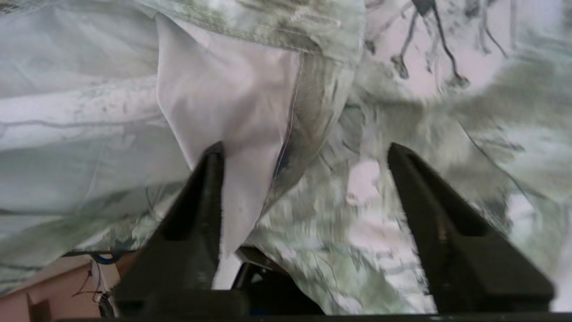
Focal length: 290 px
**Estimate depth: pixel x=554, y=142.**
6.2 inches

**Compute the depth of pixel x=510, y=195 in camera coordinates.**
7.0 inches

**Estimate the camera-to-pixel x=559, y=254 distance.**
6.7 inches

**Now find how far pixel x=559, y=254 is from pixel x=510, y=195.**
1.7 inches

